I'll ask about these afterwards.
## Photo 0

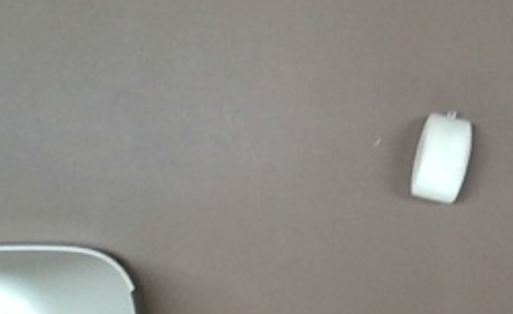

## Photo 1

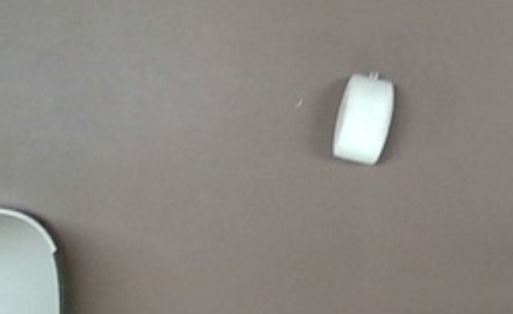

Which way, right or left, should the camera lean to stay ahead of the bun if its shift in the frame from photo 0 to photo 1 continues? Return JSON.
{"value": "left"}

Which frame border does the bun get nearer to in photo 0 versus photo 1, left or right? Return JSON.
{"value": "right"}

